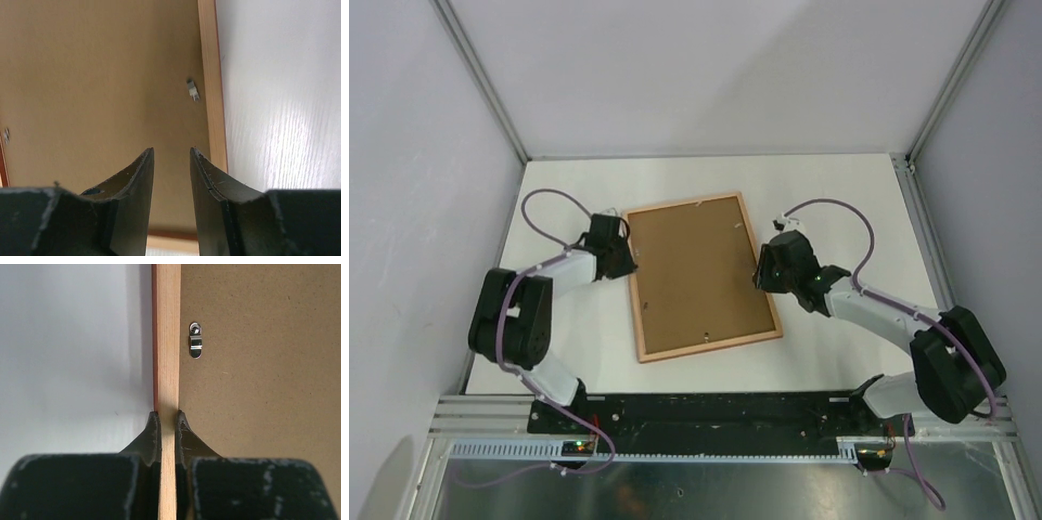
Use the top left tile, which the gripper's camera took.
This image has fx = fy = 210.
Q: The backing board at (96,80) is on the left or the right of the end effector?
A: left
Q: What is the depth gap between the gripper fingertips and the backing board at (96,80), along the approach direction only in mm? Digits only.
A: 123
